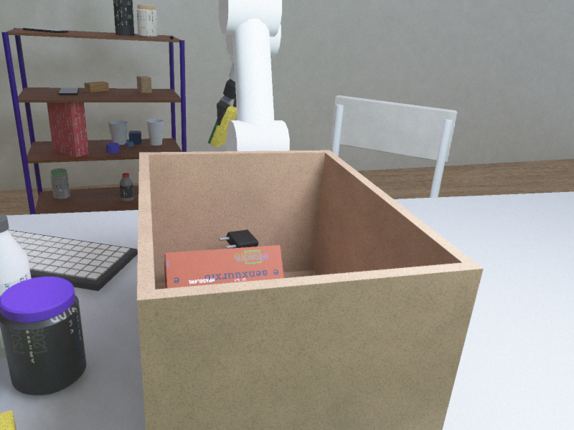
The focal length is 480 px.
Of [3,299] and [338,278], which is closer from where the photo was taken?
[338,278]

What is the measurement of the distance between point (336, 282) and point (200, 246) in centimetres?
42.3

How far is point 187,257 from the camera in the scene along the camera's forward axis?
655 mm

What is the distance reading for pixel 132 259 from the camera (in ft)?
2.784

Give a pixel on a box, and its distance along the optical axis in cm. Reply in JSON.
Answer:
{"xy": [222, 266], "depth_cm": 66.4}

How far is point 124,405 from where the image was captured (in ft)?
1.776

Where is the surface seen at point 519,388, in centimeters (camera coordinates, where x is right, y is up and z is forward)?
(29.7, -22.1, 60.9)

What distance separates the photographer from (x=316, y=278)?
1.300ft

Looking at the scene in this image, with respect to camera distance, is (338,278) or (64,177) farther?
(64,177)

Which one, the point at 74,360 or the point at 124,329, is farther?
the point at 124,329

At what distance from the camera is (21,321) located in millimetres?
504

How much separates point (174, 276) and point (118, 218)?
0.426 metres

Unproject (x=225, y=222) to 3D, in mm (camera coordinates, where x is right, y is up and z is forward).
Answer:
(-99, -12, 770)

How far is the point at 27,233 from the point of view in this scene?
0.883 m

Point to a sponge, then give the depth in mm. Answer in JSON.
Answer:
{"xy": [222, 129], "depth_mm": 1203}

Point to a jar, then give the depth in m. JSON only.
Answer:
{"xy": [42, 335], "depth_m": 0.513}

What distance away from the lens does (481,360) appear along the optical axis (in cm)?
65.4

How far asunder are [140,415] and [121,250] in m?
0.377

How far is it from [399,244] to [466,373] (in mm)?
219

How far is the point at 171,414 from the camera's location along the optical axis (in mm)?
400

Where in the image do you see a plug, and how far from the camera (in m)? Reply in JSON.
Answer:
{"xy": [240, 239], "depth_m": 0.713}
